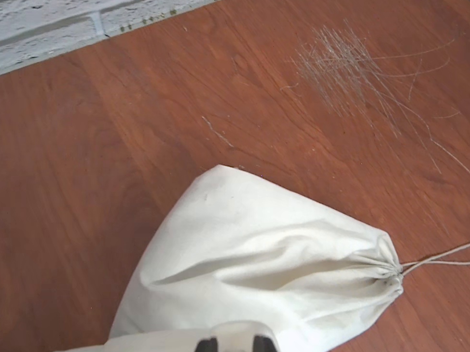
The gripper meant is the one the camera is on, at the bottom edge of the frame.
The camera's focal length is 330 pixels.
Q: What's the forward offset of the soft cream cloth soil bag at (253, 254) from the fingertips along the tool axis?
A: 12.0 cm ahead.
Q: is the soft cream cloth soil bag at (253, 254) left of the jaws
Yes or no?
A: No
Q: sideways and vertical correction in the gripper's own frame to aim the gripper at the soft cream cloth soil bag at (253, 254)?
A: Shift 1.3 cm right and 7.2 cm down.
